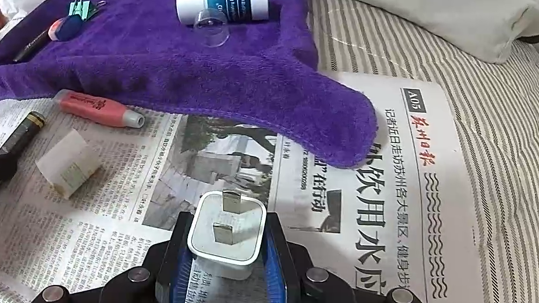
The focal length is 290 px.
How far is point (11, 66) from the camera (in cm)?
19.1
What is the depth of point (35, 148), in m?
0.178
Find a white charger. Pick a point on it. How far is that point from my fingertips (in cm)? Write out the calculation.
Where the fingertips would meet: pixel (230, 226), depth ~ 12.9 cm
White charger: pixel (226, 237), depth ~ 9.6 cm
Forward = object depth - fingertip depth = 9.6 - 12.9 = -3.3 cm
Right of the fingertips ~ -0.2 cm
Down from the fingertips ~ -0.5 cm
Distance = sqrt(forward**2 + right**2 + down**2) = sqrt((-3.3)**2 + (-0.2)**2 + (-0.5)**2) = 3.3 cm
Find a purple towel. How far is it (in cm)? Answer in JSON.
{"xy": [133, 55], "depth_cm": 16.0}
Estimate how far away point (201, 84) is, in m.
0.155
